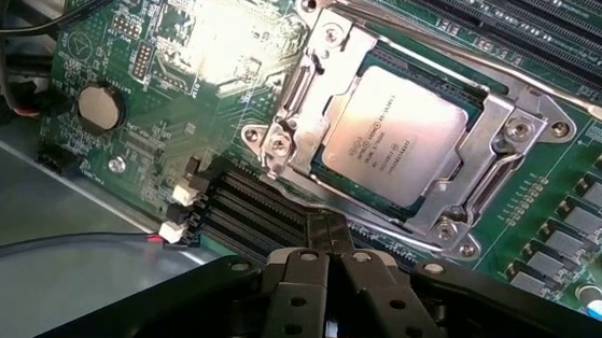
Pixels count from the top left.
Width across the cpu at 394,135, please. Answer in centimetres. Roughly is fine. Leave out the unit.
4

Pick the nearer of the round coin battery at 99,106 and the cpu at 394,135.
cpu

